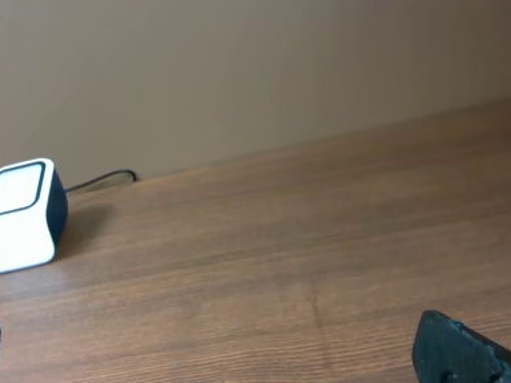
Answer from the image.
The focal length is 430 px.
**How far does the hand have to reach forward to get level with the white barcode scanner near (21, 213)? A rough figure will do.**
35 centimetres.

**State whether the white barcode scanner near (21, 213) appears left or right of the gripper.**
Left.

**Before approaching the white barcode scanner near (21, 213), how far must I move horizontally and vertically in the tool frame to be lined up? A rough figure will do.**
21 centimetres left and 17 centimetres down.

